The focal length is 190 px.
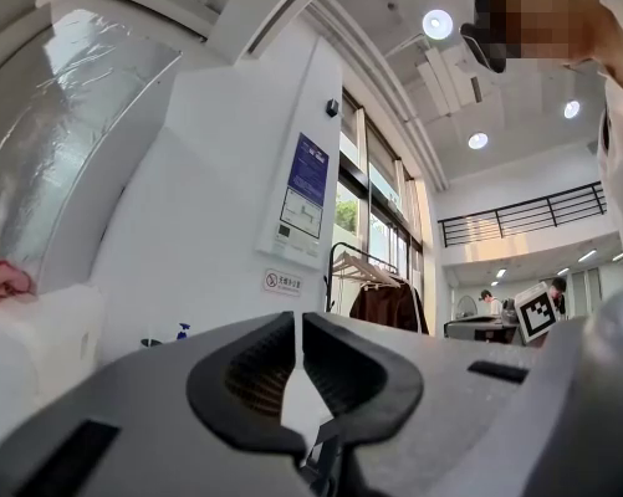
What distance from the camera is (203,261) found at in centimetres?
68.8

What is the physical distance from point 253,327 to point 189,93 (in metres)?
1.097

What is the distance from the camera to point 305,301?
1060 mm

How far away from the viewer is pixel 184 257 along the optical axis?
63.3 cm

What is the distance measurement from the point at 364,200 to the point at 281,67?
1.751 meters

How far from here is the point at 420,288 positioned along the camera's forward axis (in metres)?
3.980

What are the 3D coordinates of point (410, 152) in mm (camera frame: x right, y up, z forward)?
(2433, 2244, 3861)

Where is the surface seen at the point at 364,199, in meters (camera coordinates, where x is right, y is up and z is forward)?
(0.697, 0.624, 2.320)

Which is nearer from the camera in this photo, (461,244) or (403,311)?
(403,311)

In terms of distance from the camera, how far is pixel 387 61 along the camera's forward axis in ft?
8.353

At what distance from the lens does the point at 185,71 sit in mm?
583

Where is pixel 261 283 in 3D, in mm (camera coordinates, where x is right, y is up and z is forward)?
(-236, -173, 879)

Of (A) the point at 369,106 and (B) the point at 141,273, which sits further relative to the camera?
(A) the point at 369,106

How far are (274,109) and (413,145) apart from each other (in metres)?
4.301

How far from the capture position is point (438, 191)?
17.268ft

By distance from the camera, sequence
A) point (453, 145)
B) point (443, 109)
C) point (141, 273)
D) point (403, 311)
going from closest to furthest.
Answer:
point (141, 273)
point (403, 311)
point (443, 109)
point (453, 145)

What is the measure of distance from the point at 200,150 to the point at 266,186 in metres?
0.375

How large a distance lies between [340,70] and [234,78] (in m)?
1.963

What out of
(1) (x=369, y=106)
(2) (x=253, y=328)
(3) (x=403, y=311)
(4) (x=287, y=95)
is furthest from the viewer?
(1) (x=369, y=106)

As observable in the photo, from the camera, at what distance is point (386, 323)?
1.437 meters

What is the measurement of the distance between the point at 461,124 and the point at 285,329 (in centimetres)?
604.4

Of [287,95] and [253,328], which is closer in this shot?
[253,328]

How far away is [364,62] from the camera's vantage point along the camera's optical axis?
2.186 meters
